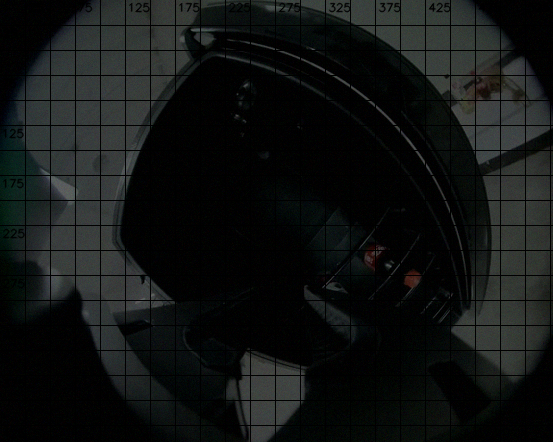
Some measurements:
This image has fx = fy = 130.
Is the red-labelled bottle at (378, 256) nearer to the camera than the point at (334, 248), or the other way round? The red-labelled bottle at (378, 256)
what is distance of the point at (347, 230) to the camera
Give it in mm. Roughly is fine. 388 millimeters
